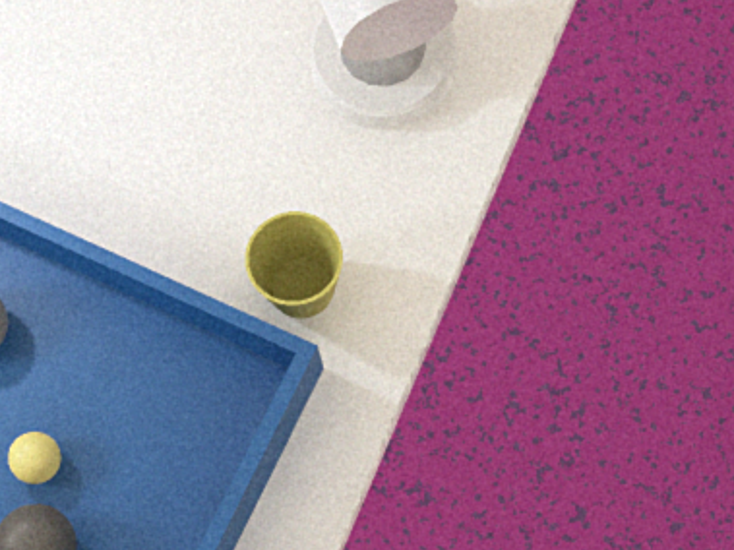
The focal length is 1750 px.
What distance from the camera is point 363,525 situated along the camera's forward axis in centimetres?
208.4

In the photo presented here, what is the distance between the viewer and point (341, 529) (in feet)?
4.682

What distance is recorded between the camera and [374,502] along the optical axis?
6.862ft

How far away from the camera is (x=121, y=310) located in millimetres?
1488

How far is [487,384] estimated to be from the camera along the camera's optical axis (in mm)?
2128

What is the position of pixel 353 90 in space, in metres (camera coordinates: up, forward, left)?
(0.158, 1.503, 0.012)

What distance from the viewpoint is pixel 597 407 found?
2.114m

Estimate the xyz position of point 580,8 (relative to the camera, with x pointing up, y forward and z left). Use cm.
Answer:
(34.1, 226.9, -27.2)

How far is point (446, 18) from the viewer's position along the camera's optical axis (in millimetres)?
1379

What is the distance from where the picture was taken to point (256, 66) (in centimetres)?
155.2

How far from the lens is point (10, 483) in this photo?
1.448 m
